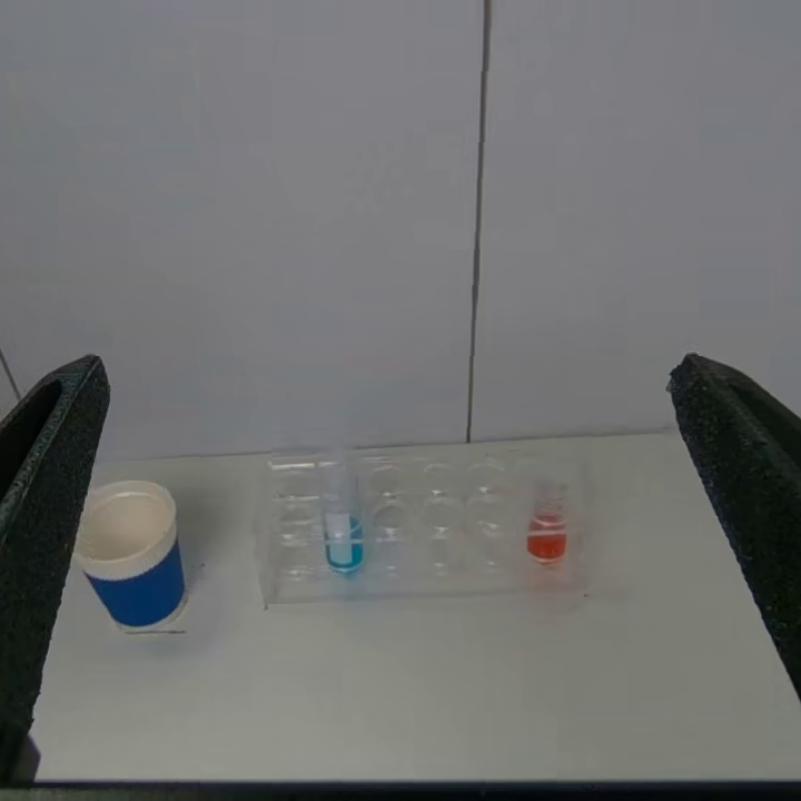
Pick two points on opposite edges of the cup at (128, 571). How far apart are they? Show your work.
Real size ~ 10.7 cm
Edge pixels: (118, 481), (135, 628)
Apparent size = sqrt((135 - 118)**2 + (628 - 481)**2) = 148 px
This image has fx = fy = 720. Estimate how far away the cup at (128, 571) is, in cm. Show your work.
Distance = focal length * real size / apparent size = 720 * 10.7 / 148 = 52.1 cm
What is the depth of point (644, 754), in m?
0.433
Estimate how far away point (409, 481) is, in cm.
61.5
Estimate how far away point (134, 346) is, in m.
0.613
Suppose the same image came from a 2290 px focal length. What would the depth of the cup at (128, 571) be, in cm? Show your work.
Distance = focal length * real size / apparent size = 2290 * 10.7 / 148 = 165.6 cm
